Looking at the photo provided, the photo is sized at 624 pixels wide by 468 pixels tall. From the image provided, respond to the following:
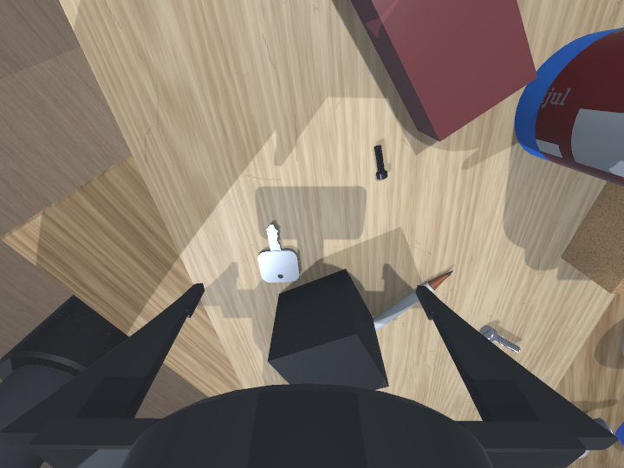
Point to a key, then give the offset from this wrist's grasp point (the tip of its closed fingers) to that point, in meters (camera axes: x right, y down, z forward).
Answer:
(277,260), offset (-0.023, -0.006, 0.062)

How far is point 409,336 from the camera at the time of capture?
223 millimetres

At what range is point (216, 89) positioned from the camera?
0.129 meters

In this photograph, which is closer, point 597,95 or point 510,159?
point 597,95

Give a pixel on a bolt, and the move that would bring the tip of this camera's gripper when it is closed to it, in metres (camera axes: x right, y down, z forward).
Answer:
[380,163], offset (0.038, -0.063, 0.025)

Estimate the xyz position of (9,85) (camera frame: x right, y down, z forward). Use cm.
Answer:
(-111.2, -54.6, 95.0)

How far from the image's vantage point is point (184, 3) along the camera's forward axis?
0.369 ft

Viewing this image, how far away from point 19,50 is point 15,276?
3.903 ft

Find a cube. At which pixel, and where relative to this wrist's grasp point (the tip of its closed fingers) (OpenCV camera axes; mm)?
[327, 335], offset (9, 33, 29)

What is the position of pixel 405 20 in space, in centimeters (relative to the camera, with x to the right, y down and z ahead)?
(3.3, -7.6, 9.2)

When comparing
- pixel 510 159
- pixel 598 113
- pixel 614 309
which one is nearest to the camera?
pixel 598 113

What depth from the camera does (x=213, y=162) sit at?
0.485 ft

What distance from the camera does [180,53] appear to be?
122 millimetres

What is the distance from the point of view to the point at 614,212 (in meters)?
0.146

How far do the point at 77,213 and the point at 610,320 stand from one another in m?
0.405

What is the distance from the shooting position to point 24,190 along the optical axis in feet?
3.804

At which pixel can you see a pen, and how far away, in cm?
(406, 302), 19.3 cm

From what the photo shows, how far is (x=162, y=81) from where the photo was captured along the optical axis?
0.419ft

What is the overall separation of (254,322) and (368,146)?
164mm

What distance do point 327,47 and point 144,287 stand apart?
0.201 meters
